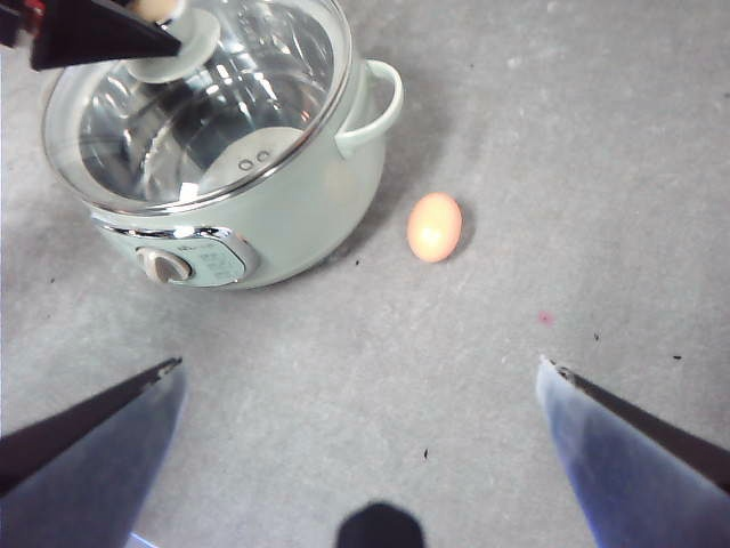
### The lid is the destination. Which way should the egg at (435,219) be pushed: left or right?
Left

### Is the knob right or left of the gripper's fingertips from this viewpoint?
Left

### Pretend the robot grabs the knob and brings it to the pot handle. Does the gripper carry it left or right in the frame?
Right

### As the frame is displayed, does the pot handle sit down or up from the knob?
Up

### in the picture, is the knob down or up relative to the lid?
Down

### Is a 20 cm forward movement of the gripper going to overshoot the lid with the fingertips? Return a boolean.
False

